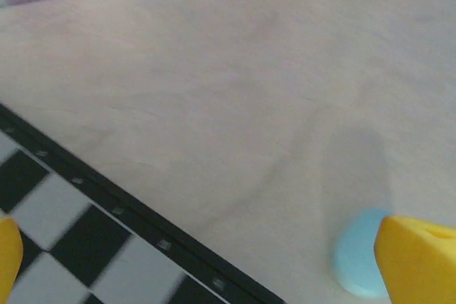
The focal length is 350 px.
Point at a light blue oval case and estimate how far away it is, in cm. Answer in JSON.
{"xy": [357, 255], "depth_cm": 22.5}
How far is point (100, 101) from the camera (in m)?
0.35
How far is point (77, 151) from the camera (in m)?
0.31
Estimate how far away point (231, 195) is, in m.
0.28
